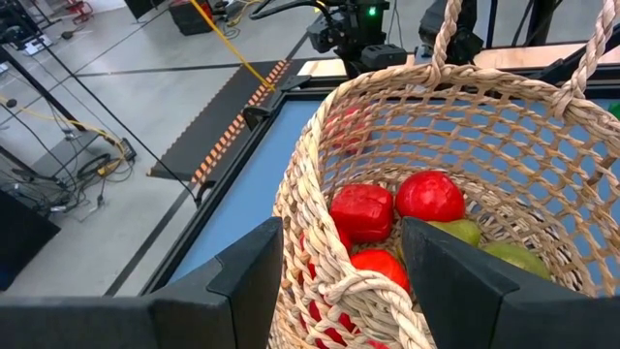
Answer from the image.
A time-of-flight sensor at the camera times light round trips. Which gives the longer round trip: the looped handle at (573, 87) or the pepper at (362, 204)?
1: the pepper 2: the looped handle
1
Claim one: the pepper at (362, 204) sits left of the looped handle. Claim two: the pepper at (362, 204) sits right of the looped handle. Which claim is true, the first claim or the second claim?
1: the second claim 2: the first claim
2
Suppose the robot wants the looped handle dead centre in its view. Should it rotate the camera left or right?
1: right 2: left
1
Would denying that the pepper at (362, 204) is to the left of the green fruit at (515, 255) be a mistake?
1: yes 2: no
1
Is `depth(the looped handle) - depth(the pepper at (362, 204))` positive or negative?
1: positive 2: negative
2
